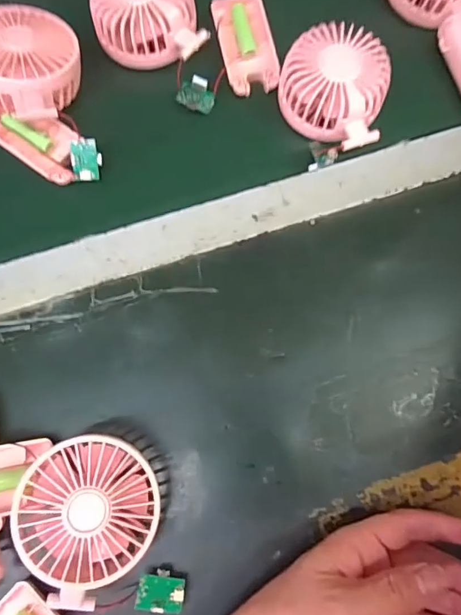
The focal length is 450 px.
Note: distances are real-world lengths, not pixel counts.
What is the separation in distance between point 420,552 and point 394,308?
0.174m

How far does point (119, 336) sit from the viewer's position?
1.150ft

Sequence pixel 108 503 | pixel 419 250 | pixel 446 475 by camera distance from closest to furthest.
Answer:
pixel 108 503 < pixel 446 475 < pixel 419 250

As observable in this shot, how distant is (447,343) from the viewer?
0.357 metres

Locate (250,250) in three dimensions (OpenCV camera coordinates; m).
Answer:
(0.016, -0.047, 0.363)

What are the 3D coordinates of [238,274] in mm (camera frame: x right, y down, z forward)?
(7, -27, 359)

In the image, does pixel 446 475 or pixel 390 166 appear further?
pixel 390 166

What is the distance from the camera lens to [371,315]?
0.360 meters

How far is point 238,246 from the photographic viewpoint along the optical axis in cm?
36.4

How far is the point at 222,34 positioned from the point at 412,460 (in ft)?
1.271

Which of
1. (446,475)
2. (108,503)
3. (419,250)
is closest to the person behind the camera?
(108,503)

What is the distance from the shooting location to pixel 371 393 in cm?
34.4

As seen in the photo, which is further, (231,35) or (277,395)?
(231,35)

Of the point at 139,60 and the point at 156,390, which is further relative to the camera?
the point at 139,60

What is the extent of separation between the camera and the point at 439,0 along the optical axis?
389 mm

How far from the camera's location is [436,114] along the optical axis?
0.430m

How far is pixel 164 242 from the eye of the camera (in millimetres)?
361

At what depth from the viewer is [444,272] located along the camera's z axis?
368 mm

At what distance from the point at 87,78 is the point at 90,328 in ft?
0.754

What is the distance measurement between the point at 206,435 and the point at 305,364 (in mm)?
93

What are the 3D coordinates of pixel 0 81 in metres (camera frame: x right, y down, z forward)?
(-0.175, -0.171, 0.336)

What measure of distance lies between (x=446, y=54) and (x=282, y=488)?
392mm

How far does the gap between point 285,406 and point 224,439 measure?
52 millimetres
